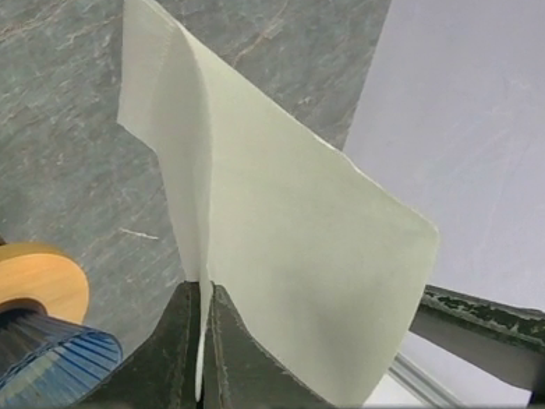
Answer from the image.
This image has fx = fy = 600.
Q1. Which would the camera see as farther away: point (240, 281) or point (386, 16)?
A1. point (386, 16)

Q2. Does point (326, 55) lie farther from the camera than point (70, 77)?
A2. yes

Q3. Please determine whether point (31, 161) is closer to the camera than point (466, 151).
A3. yes

Q4. Distance of point (326, 55) relative to point (70, 77) (metres)? No need to be exact. Just the number.
A4. 0.35

Q5. Quick sanity check: point (317, 127) more than 1.8 m out from the camera?
A5. no

Q6. Please give distance of point (317, 127) from point (466, 151). Answer in metres. No need to be exact. Just the number.
A6. 0.20

